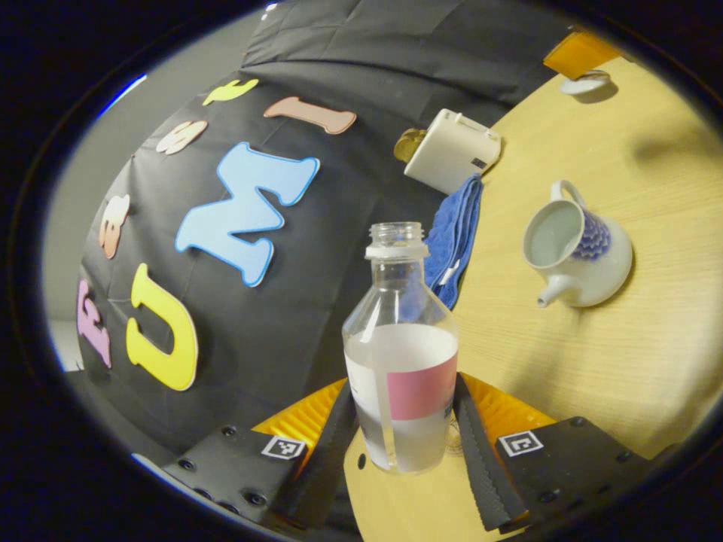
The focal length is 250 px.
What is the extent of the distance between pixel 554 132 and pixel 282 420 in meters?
0.546

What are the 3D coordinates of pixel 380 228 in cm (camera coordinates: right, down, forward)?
(0.9, -2.3, 11.3)

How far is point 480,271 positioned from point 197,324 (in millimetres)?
704

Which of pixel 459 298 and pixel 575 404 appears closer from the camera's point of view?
pixel 575 404

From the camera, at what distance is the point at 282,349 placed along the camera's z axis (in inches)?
21.94

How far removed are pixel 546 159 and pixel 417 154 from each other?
0.318 metres

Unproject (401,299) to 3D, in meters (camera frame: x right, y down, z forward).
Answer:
(0.018, 0.015, 0.108)

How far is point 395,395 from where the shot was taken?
0.098 metres

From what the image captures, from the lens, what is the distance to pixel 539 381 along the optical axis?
0.152m

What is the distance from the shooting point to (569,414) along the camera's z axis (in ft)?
0.327

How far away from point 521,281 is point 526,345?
0.099 m

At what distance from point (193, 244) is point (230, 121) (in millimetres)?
532

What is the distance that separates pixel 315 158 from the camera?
2.045ft

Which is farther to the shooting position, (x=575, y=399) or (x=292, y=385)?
(x=292, y=385)

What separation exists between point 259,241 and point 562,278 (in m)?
0.618

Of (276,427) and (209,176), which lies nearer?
(276,427)

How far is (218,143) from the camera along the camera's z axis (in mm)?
607

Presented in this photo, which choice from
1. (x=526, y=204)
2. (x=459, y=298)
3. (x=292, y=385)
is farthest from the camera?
(x=292, y=385)

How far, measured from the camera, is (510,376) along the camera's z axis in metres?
0.195

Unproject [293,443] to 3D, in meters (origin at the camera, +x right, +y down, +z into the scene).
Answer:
(-0.030, 0.073, 0.067)

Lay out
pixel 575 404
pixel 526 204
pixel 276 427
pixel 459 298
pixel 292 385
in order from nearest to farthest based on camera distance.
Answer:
pixel 276 427
pixel 575 404
pixel 526 204
pixel 459 298
pixel 292 385

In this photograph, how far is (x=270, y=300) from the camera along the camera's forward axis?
0.570 m

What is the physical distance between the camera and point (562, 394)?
4.68 inches
